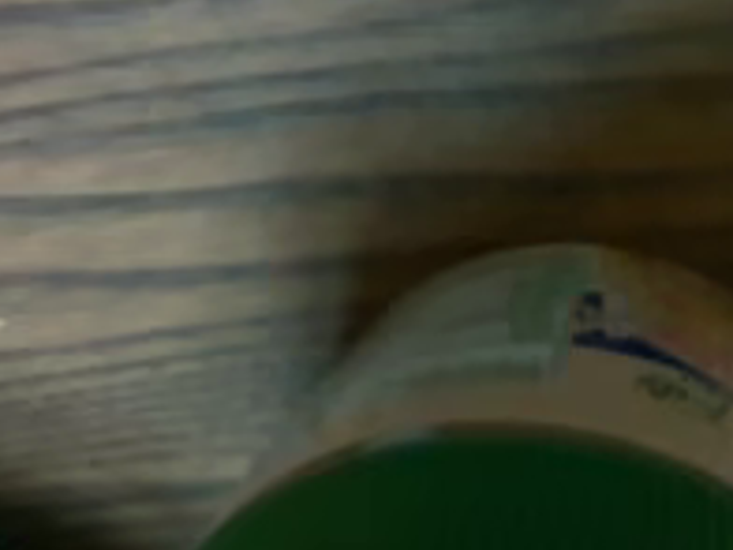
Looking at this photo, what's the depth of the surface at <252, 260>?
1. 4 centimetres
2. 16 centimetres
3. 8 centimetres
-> 2
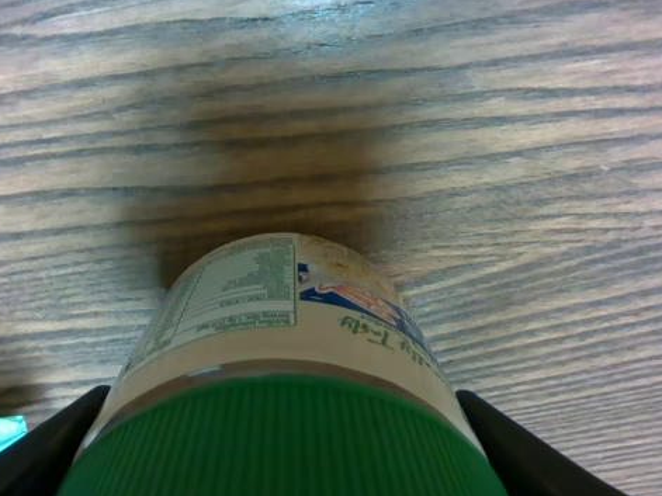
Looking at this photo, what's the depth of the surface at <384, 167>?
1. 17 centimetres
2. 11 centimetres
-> 2
